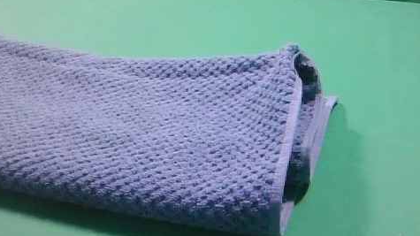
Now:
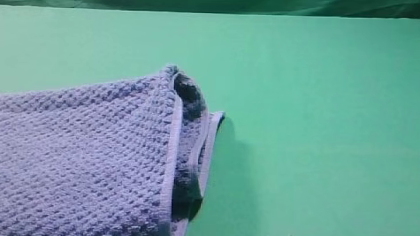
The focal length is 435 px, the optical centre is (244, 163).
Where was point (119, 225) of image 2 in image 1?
[232, 198]
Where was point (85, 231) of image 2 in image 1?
[199, 198]
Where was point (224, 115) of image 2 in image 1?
[337, 100]
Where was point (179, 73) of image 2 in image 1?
[299, 53]
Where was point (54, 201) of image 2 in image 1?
[172, 165]
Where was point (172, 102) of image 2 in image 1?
[293, 81]
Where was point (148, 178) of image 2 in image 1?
[262, 156]
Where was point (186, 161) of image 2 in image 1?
[300, 143]
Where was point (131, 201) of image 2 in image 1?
[244, 176]
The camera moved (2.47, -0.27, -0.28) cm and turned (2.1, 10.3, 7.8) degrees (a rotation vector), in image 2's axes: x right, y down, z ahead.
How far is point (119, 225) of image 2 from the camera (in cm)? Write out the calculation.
Same point in image 1: (232, 198)
Lens distortion: small
Corrected for the turn = (232, 198) rotated by (-2.1, -10.3, -7.8) degrees = (159, 222)
Parallax in x = 159 - 119 = 40 px
Pixels from centre = 159 - 244 = -85 px
Depth = (focal length * move right - pixels from centre * move ahead) / parallax = (435 * 2.47 - (-85) * (-0.28)) / 40 = (1074.45 - 23.8) / 40 = 1050.65 / 40 = 26.3 cm
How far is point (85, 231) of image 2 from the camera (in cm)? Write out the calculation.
Same point in image 1: (199, 198)
Lens distortion: small
Corrected for the turn = (199, 198) rotated by (-2.1, -10.3, -7.8) degrees = (124, 227)
Parallax in x = 124 - 85 = 39 px
Pixels from centre = 124 - 244 = -120 px
Depth = (focal length * move right - pixels from centre * move ahead) / parallax = (435 * 2.47 - (-120) * (-0.28)) / 39 = (1074.45 - 33.6) / 39 = 1040.85 / 39 = 26.7 cm
